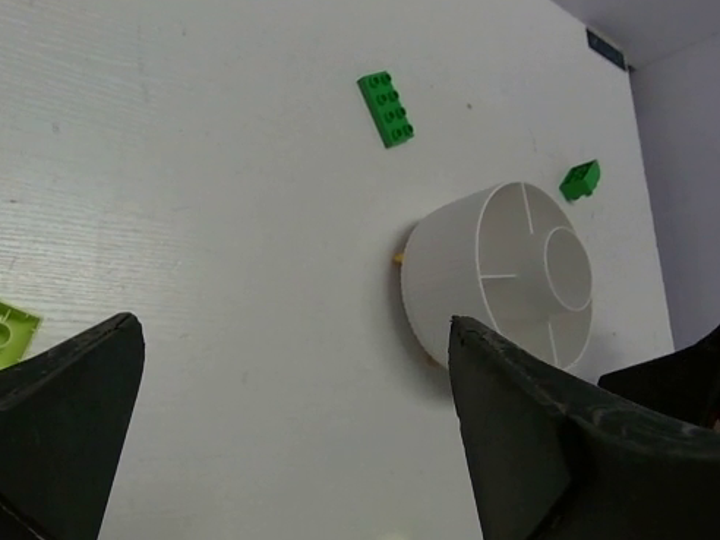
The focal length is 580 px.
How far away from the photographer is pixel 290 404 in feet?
1.28

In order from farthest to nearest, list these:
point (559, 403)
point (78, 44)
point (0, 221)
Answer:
point (78, 44)
point (0, 221)
point (559, 403)

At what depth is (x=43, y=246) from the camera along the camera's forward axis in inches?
11.95

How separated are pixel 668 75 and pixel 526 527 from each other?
3.185ft

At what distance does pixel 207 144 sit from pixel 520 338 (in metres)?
0.27

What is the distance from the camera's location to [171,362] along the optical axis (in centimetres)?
34.0

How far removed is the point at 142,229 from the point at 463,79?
0.39m

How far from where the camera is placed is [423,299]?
435mm

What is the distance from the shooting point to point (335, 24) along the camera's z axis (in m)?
0.49

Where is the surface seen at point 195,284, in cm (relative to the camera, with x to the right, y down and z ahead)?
(-10.5, 0.9, 36.0)

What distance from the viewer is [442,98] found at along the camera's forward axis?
0.57m

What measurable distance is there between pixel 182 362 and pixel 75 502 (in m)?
0.24

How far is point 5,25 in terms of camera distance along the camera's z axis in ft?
1.02

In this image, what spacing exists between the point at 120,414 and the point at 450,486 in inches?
15.45

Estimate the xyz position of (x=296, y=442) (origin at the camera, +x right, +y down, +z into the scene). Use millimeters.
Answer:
(-43, 116, 386)

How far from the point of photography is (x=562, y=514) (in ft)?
0.28

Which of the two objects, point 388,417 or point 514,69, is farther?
point 514,69

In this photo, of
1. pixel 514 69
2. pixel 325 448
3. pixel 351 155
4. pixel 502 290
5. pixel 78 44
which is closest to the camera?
pixel 78 44

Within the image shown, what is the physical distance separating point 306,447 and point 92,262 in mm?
185

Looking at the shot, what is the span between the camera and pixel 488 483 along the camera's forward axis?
0.387 ft

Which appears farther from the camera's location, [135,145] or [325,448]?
[325,448]

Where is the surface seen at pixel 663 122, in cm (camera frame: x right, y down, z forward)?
(45.5, -22.2, 89.3)

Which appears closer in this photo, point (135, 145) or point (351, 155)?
point (135, 145)
